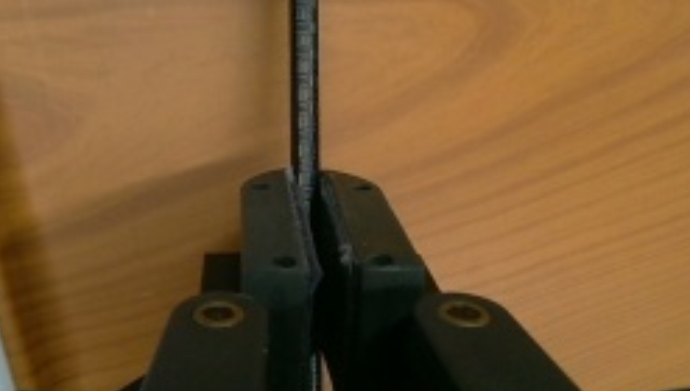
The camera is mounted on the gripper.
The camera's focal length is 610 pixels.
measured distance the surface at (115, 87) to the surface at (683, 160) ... 13 cm
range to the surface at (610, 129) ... 15 cm
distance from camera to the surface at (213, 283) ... 8 cm
